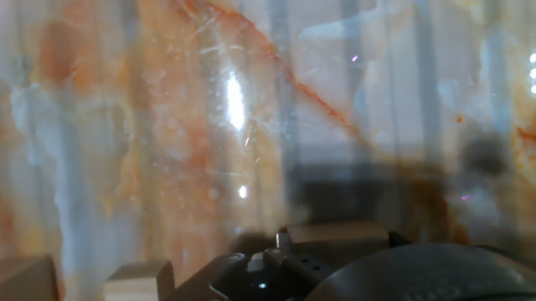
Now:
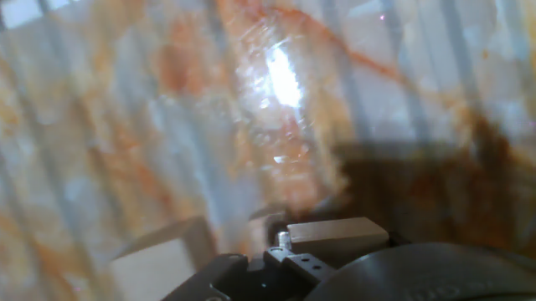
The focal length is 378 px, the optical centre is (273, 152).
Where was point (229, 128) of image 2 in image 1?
[116, 146]
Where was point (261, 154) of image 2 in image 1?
[153, 189]
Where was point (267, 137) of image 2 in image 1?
[166, 169]
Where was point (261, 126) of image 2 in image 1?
[161, 153]
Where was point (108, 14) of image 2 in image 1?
out of view
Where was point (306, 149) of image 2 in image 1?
[215, 194]
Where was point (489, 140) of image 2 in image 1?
[447, 227]
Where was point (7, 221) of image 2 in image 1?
out of view
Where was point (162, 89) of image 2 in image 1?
[37, 75]
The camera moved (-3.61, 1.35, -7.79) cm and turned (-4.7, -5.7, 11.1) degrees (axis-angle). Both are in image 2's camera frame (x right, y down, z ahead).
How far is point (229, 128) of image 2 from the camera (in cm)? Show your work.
In image 1: (116, 146)
Lens distortion: small
With the camera's turn undone = (116, 146) rotated by (4.7, 5.7, -11.1) degrees = (157, 142)
Disparity in x = 157 - 229 = -72 px
Pixels from centre = 157 - 273 = -116 px
Depth = (focal length · move right - pixels from centre · move ahead) / disparity = (378 · (-3.61) - (-116) · (-7.79)) / (-72) = (-1364.58 - 903.64) / (-72) = -2268.22 / (-72) = 31.5 cm
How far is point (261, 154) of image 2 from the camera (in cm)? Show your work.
In image 1: (153, 189)
Lens distortion: small
With the camera's turn undone = (153, 189) rotated by (4.7, 5.7, -11.1) degrees = (200, 176)
Disparity in x = 200 - 261 = -61 px
Pixels from centre = 200 - 273 = -73 px
Depth = (focal length · move right - pixels from centre · move ahead) / disparity = (378 · (-3.61) - (-73) · (-7.79)) / (-61) = (-1364.58 - 568.67) / (-61) = -1933.25 / (-61) = 31.7 cm
